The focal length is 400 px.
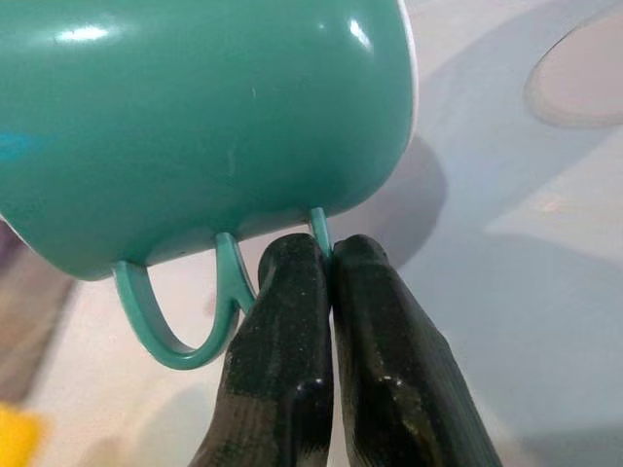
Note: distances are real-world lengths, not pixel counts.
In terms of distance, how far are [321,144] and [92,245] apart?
0.061m

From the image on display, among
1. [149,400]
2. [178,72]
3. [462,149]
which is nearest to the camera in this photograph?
[178,72]

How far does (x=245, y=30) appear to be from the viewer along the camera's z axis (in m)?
0.081

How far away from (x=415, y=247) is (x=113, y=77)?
0.309 feet

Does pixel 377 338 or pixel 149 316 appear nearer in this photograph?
pixel 377 338

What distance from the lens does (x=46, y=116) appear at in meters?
0.081

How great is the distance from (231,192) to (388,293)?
0.150 ft

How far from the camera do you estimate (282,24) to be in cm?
8.2

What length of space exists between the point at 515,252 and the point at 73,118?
0.112 m

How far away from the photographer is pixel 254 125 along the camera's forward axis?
87 mm

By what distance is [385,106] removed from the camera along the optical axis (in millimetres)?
94

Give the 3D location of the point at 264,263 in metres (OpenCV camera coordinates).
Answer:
(-0.011, 0.007, 0.089)

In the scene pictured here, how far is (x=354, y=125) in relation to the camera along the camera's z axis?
93 mm

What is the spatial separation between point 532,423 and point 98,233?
4.18 inches

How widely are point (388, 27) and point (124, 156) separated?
0.065 metres

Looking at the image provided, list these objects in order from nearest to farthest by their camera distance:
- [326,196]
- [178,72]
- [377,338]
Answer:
[377,338] < [178,72] < [326,196]

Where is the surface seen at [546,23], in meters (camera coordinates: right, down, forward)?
(0.086, -0.076, 0.145)

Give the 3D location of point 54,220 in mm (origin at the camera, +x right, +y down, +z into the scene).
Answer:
(-58, -2, 89)

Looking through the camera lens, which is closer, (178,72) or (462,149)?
(178,72)

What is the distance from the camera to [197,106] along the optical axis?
8.4cm

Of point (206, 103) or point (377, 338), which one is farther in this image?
point (206, 103)

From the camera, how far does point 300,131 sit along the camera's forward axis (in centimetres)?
9.0

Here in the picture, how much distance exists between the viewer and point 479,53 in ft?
0.523
